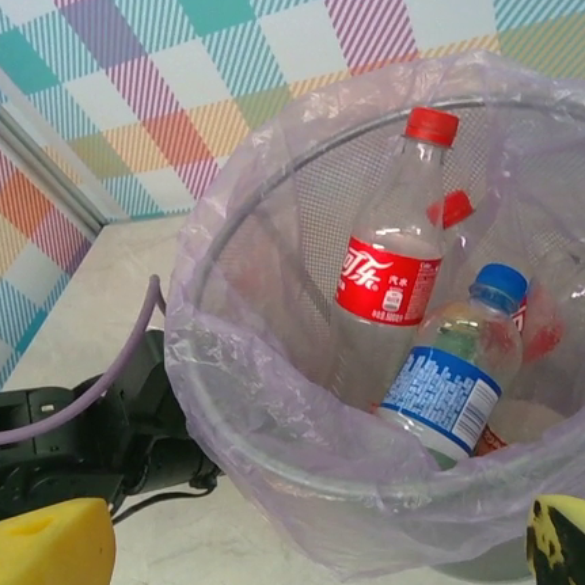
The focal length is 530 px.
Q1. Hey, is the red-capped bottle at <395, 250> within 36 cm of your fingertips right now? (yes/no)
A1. Yes

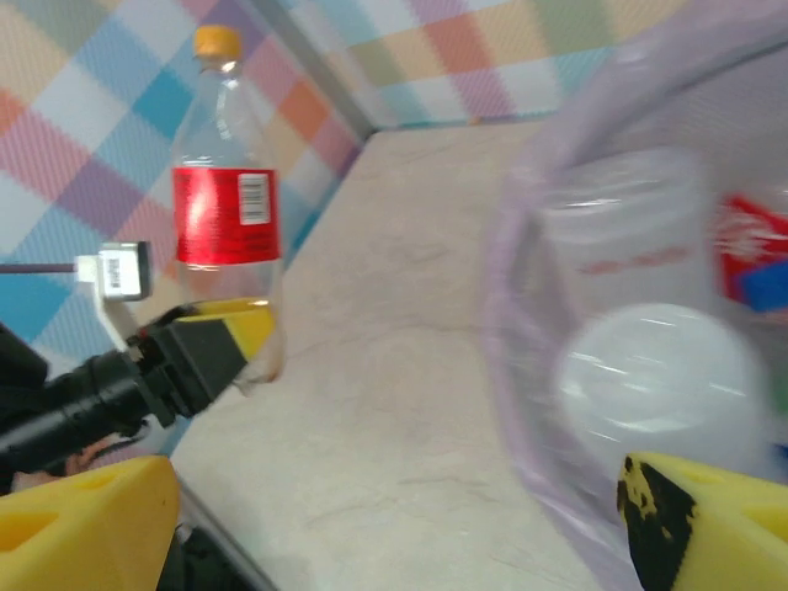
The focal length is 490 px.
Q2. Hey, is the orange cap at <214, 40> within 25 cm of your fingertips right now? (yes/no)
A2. No

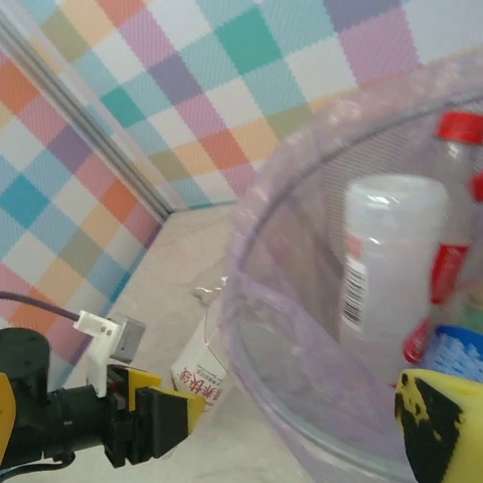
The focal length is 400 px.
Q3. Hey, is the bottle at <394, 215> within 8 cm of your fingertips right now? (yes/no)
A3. No

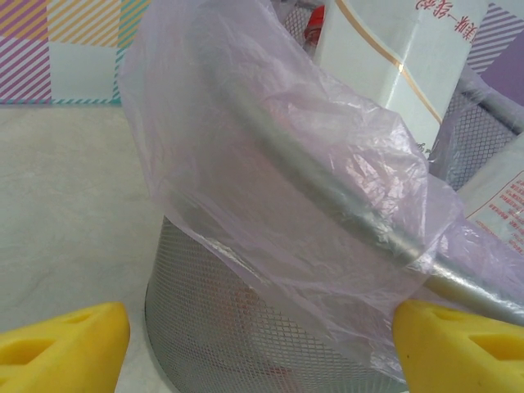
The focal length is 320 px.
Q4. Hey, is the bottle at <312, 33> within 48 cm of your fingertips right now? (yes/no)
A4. Yes

